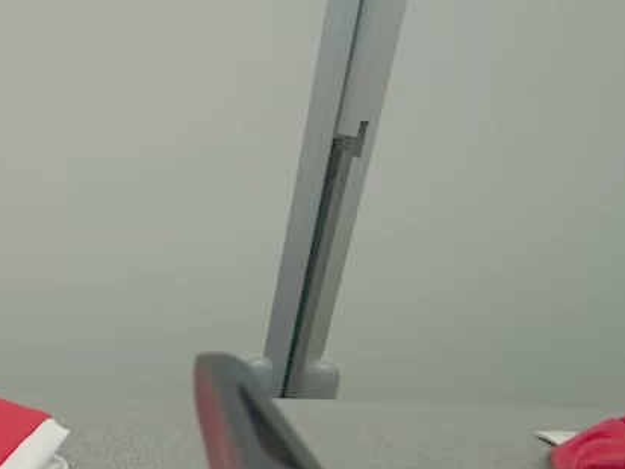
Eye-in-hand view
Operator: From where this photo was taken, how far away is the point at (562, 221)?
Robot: 87.6 cm.
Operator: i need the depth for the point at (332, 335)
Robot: 84.5 cm.
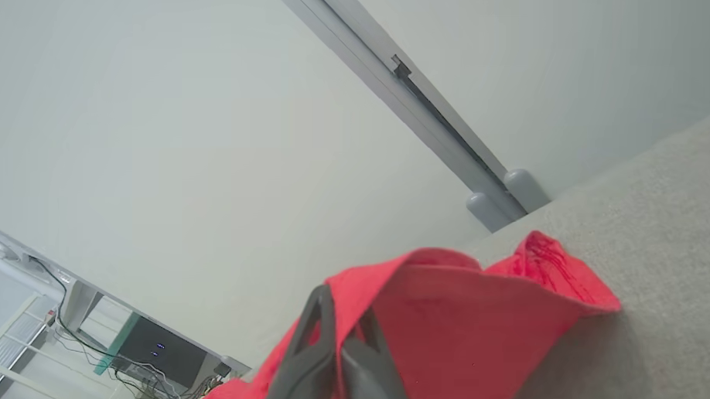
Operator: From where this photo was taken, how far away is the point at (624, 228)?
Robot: 26.5 cm.
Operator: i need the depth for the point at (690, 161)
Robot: 26.8 cm.
